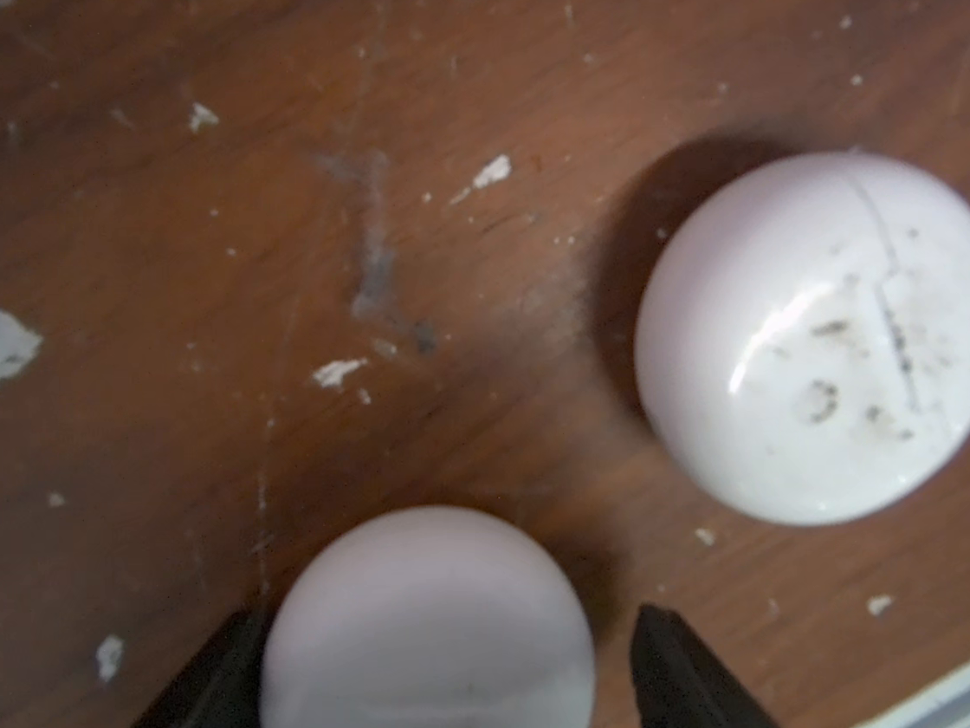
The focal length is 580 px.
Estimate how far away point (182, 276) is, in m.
0.081
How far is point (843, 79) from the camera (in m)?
0.087
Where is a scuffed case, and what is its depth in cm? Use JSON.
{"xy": [820, 338], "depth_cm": 7.1}
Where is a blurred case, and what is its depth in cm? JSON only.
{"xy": [426, 635], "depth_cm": 7.7}
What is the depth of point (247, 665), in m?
0.080
